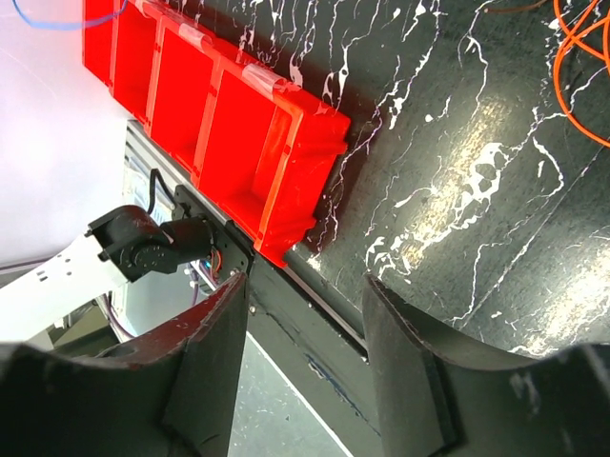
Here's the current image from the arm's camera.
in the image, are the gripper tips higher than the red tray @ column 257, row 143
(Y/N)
N.
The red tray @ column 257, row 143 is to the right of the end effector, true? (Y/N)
N
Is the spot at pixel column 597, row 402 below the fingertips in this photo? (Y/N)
Y.
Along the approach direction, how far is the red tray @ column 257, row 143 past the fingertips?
27.2 cm from the fingertips.
